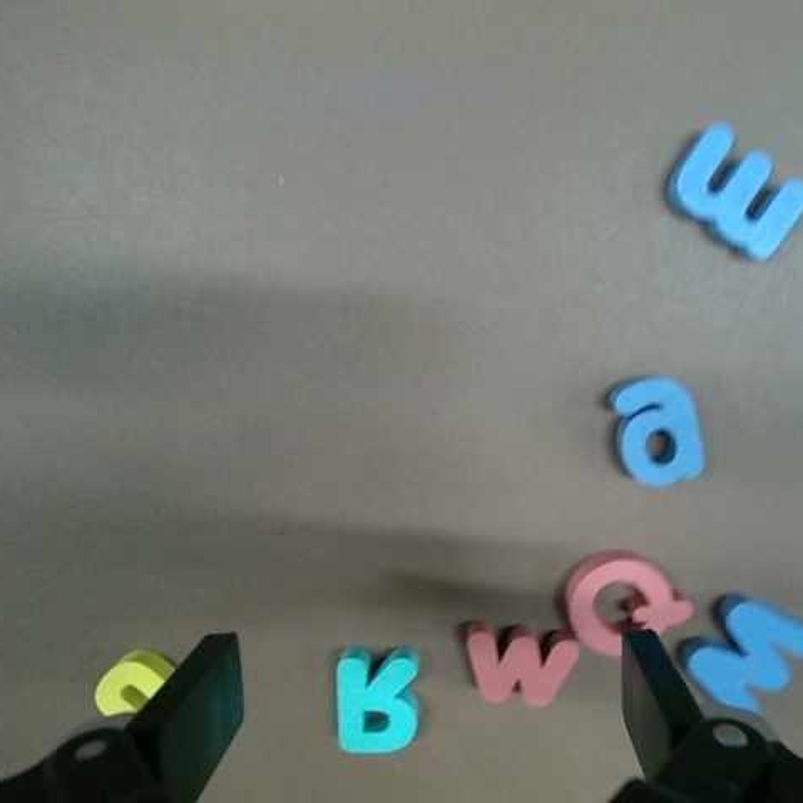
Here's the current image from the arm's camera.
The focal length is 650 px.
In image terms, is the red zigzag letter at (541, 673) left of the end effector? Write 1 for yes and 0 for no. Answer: 0
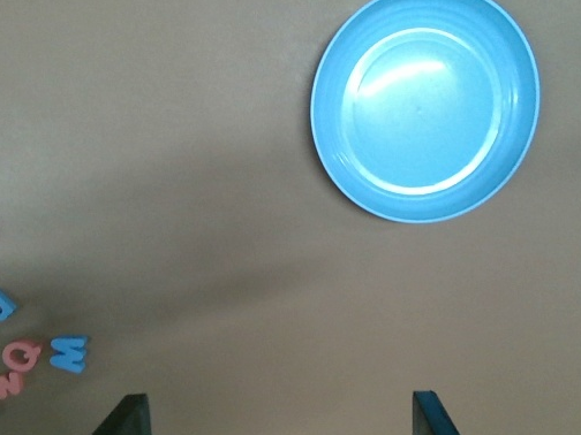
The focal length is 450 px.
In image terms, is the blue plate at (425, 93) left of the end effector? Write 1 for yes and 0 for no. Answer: 0
